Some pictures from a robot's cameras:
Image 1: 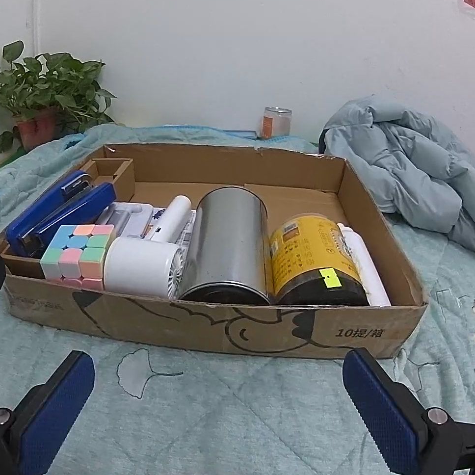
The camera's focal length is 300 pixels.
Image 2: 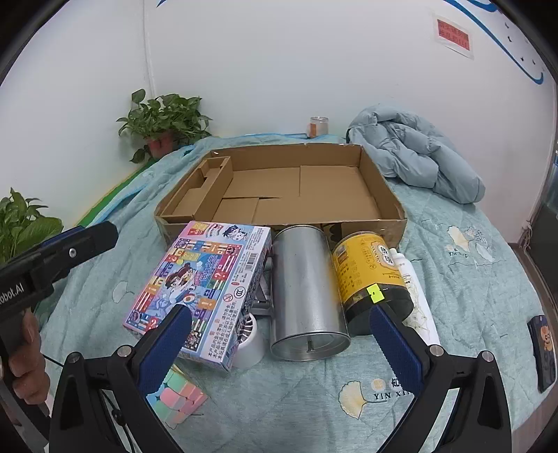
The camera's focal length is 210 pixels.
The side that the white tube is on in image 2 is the right.
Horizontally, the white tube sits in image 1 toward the left.
